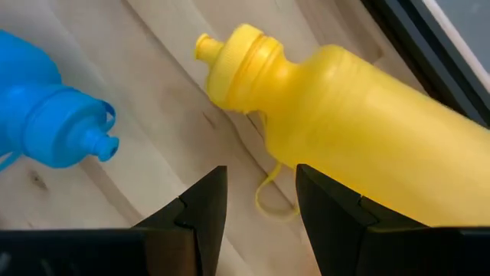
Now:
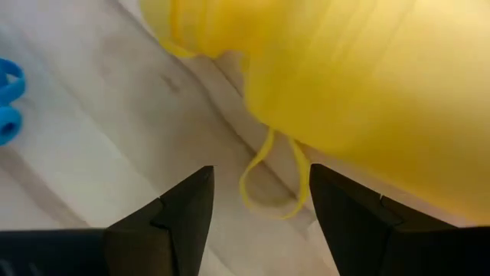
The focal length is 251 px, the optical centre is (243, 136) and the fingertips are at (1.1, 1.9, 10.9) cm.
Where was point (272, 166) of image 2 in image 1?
[279, 185]
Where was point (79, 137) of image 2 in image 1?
[144, 157]
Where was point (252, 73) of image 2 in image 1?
[271, 126]
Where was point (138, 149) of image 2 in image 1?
[184, 168]
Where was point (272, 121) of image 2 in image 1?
[282, 157]
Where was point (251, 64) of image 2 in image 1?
[271, 120]
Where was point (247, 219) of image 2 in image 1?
[258, 222]
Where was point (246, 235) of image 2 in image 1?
[257, 234]
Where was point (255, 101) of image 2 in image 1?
[273, 144]
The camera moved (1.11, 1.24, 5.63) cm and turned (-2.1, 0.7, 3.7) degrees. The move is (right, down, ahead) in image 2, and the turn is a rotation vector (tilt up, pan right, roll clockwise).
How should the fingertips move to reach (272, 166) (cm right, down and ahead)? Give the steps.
In image 1: (279, 185)
Lens distortion: small
With the camera's turn undone = (279, 185) rotated by (2.1, -0.7, -3.7) degrees = (278, 173)
Shift in y = 173 − 166 = 7 px, too small to triangulate
Depth ≈ 13.6 cm
Right of the camera = (x − centre x) × depth ÷ focal length = (272 − 243) × 13.6 ÷ 251 = 1.6 cm
Down from the camera = (y − centre y) × depth ÷ focal length = (166 − 136) × 13.6 ÷ 251 = 1.6 cm
Offset = (right, down, depth) − fingertips = (1.6, 1.6, 13.6) − (1.1, 1.9, 10.9) = (0.5, -0.3, 2.7) cm
Between the fingers? no
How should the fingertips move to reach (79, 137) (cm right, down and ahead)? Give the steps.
In image 1: (144, 157)
Lens distortion: small
With the camera's turn undone = (144, 157) rotated by (2.1, -0.7, -3.7) degrees = (142, 154)
Shift in x = 142 − 79 = 63 px
Pixels from centre = 142 − 243 = -101 px
Depth = (focal length × move right − pixels from centre × move ahead) ÷ shift = (251 × 1.11 − (-101) × 5.63) ÷ 63 = (278.61 − (-568.63)) ÷ 63 = 847.24 ÷ 63 = 13.4 cm
Right of the camera ≈ -8.9 cm
Down from the camera ≈ 0.1 cm
Offset = (right, down, depth) − fingertips = (-8.9, 0.1, 13.4) − (1.1, 1.9, 10.9) = (-10.0, -1.8, 2.5) cm
Between the fingers? no
